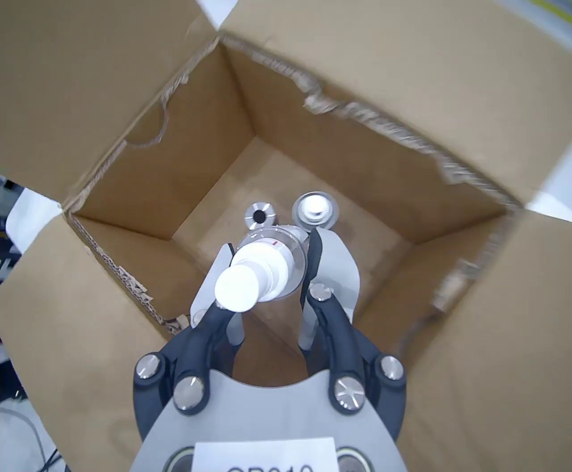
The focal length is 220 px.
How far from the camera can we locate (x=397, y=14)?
159 millimetres

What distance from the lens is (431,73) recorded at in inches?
6.04

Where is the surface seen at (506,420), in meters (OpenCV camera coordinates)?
(0.119, 0.096, 0.103)

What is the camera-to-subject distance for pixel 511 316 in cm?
12.1

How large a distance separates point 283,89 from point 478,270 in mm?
222

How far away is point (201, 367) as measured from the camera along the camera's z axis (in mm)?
65

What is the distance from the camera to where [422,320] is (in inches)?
6.25

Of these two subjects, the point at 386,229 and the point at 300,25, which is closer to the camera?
the point at 300,25

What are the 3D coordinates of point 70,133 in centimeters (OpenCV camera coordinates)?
(-17.3, -8.6, 16.5)

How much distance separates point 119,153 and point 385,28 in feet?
0.853

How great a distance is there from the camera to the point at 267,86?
0.220 meters

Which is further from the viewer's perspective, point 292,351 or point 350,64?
point 292,351

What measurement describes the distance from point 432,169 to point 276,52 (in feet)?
0.556

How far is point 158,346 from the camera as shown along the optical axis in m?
0.153

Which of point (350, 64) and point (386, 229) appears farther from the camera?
point (386, 229)

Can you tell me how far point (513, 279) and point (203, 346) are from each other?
0.180 meters

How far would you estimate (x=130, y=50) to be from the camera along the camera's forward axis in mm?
166
